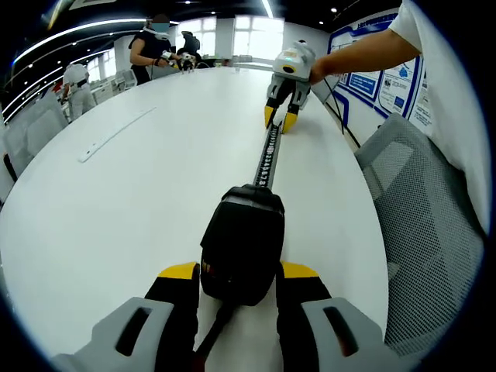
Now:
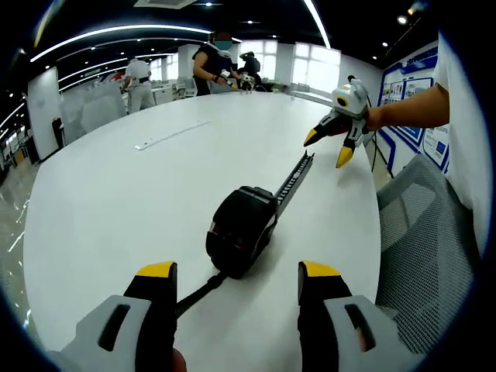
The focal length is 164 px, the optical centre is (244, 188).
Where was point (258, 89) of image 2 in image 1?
[200, 66]
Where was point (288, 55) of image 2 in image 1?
[228, 29]
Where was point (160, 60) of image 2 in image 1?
[96, 60]
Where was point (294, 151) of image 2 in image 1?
[256, 122]
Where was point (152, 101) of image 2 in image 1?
[92, 103]
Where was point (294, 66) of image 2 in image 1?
[235, 39]
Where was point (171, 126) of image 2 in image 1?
[113, 124]
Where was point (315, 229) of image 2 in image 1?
[310, 210]
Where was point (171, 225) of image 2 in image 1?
[142, 254]
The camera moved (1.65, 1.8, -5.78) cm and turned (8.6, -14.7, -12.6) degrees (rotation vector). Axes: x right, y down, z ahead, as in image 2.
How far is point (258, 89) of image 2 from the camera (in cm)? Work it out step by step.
In image 1: (200, 66)
Lens distortion: too large to triangulate
Estimated depth ≈ 167.4 cm
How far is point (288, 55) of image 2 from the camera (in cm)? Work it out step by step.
In image 1: (228, 29)
Lens distortion: too large to triangulate
Estimated depth ≈ 408.5 cm
